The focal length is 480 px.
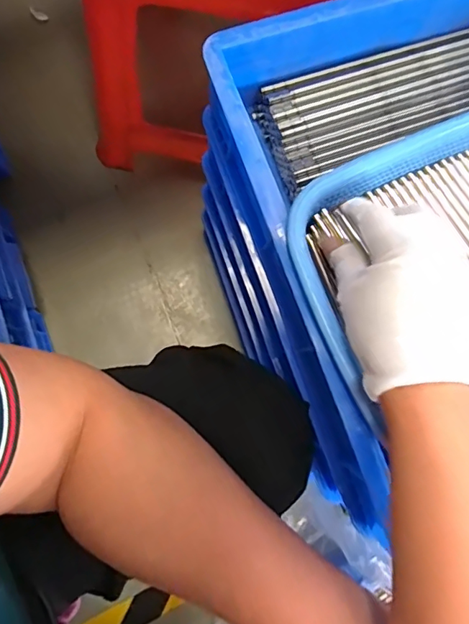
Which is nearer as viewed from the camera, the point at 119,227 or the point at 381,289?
the point at 381,289

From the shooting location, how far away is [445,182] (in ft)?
1.242

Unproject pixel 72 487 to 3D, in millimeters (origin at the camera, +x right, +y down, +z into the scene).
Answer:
(-96, 98, 301)

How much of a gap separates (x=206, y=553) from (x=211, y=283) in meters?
0.553

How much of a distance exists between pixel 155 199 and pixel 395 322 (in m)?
0.652

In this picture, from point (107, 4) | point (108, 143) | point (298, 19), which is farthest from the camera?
point (108, 143)

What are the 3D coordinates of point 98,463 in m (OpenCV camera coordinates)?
(-0.081, 0.085, 0.300)

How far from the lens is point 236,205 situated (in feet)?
1.475

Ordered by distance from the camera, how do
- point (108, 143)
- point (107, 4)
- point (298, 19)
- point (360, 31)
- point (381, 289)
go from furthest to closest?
1. point (108, 143)
2. point (107, 4)
3. point (360, 31)
4. point (298, 19)
5. point (381, 289)

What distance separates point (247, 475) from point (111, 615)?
56.9 centimetres

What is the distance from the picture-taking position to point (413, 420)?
0.258 m

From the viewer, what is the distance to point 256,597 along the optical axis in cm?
28.1

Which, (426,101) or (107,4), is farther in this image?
(107,4)

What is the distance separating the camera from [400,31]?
1.324 ft

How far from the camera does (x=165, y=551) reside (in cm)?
29.0

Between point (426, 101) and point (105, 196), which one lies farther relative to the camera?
point (105, 196)

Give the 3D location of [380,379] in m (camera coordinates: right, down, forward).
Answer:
(0.078, 0.033, 0.268)

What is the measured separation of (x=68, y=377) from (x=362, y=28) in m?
0.367

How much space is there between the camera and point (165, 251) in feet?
2.718

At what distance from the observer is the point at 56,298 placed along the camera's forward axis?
82.8 centimetres

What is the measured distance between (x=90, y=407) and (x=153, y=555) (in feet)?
0.291

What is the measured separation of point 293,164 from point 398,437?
0.243 meters

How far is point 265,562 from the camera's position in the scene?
11.34 inches
